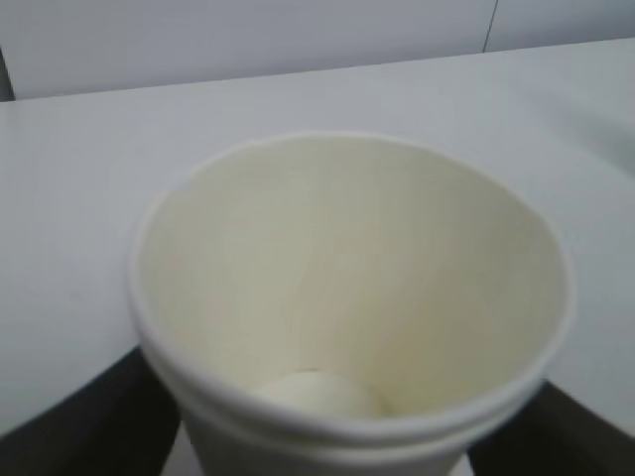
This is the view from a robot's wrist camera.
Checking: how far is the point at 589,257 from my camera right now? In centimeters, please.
21.5 cm

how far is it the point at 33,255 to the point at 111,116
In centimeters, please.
12.4 cm

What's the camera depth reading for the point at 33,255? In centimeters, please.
18.6 cm

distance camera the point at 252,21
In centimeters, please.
34.3 cm

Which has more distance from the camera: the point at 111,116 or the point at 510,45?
The point at 510,45

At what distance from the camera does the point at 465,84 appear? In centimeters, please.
37.8 cm

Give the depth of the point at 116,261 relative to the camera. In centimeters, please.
18.7 cm

